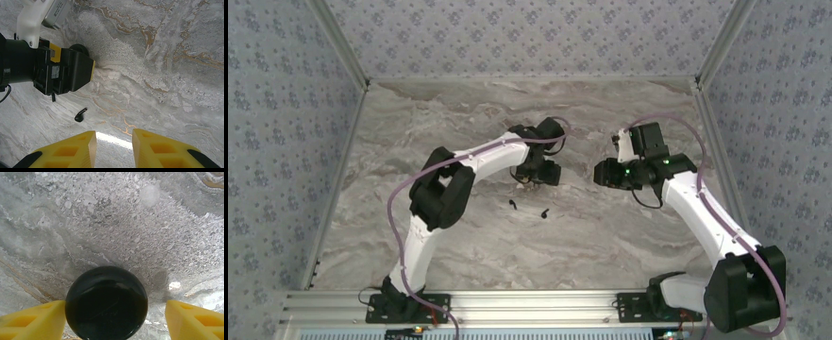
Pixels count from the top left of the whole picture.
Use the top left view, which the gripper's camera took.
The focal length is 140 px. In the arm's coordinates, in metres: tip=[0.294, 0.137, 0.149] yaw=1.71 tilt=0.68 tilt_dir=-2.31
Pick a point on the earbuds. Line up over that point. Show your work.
Earbuds: pixel (80, 114)
Where the gripper would land: (153, 110)
Offset right in the image ≈ -0.141 m
Offset up in the image ≈ -0.014 m
Image right, in the arm's axes = (cos(yaw), sin(yaw)) = (cos(1.71), sin(1.71)) = (-0.139, 0.990)
Image up, in the arm's axes = (-sin(yaw), cos(yaw)) = (-0.990, -0.139)
Move = offset right × image right + offset up × image up = -0.141 × (-0.139, 0.990) + (-0.014) × (-0.990, -0.139) = (0.033, -0.138) m
New position = tip + move = (0.294, 0.137) + (0.033, -0.138) = (0.327, -0.001) m
Distance to move = √(0.033² + (-0.138)²) = 0.142 m
Lined up to begin with (within 0.02 m)? 0.142 ≥ 0.02, so no
